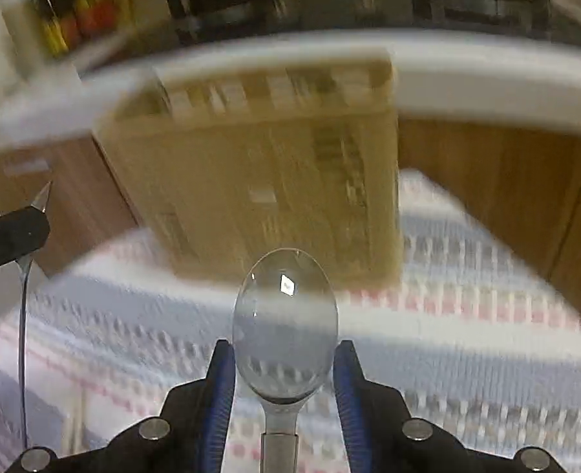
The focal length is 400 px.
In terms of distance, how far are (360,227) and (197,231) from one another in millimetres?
113

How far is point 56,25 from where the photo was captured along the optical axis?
0.652 m

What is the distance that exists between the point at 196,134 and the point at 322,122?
0.069m

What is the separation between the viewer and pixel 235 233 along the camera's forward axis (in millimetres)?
263

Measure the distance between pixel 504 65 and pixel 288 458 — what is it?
0.334m

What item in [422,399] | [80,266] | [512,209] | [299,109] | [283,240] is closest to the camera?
[299,109]

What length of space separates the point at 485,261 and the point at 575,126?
17.0 cm

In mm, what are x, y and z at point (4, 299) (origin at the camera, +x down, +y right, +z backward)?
(132, -643, -720)

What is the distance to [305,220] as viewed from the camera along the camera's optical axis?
0.241 meters

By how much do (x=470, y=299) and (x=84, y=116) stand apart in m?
0.462

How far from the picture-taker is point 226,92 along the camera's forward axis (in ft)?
0.862

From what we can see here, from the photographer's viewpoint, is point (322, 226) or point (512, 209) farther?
point (512, 209)

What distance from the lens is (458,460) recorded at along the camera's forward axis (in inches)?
2.50

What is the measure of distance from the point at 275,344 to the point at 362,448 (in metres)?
0.047

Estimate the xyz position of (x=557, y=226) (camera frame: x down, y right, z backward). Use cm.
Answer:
(-1.6, 31.4, -39.3)

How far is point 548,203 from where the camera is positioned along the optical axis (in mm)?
378

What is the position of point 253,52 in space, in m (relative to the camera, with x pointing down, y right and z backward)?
(-0.192, -0.038, -0.383)

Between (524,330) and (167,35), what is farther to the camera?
(167,35)

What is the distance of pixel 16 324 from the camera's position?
0.327 meters

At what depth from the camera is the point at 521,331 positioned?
22.4 centimetres

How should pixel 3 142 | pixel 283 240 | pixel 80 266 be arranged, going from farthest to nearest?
pixel 3 142 → pixel 80 266 → pixel 283 240

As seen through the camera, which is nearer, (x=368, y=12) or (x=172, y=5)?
(x=368, y=12)

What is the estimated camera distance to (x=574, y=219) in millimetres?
379
